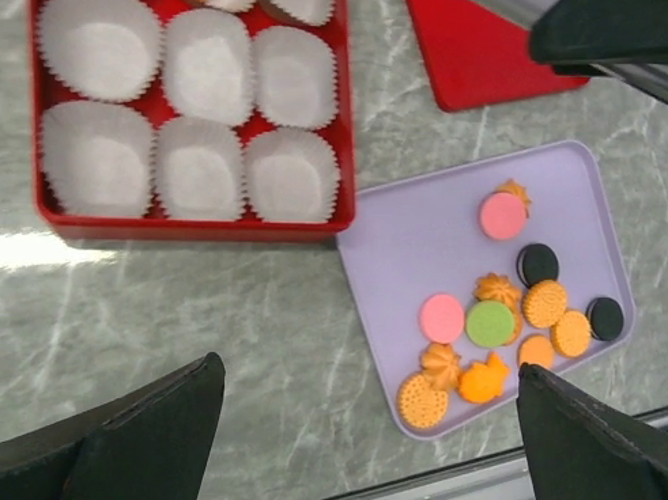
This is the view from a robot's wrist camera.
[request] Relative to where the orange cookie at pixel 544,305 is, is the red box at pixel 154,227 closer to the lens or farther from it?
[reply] closer
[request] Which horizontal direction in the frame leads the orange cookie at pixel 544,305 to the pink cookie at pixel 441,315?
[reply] left
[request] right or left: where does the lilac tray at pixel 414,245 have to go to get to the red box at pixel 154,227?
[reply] left
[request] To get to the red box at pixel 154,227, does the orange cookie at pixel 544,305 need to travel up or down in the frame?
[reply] up
